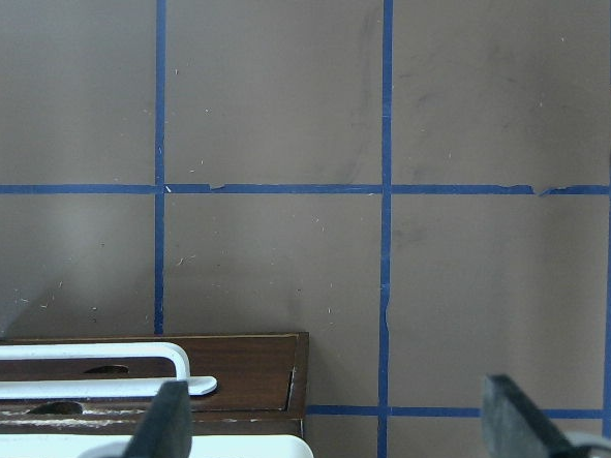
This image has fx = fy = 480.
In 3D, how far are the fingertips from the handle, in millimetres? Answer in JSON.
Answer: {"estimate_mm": 298}
